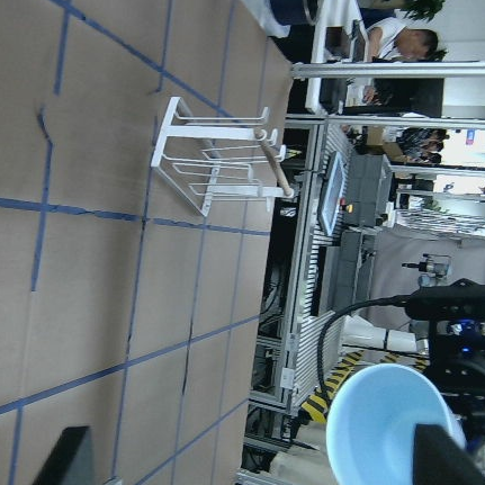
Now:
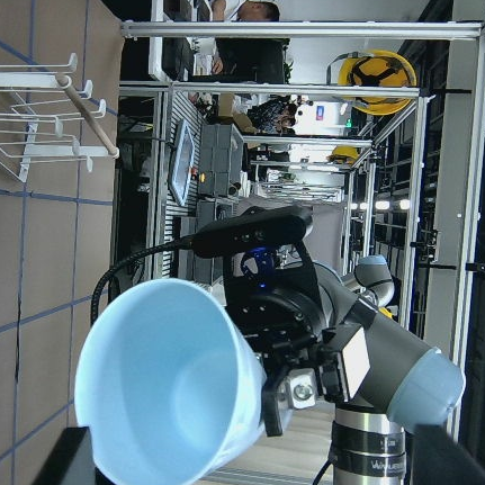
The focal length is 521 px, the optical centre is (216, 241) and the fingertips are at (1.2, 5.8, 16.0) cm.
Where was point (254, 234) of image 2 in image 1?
[463, 307]
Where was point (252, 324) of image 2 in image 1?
[453, 385]
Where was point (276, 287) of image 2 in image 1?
[479, 353]
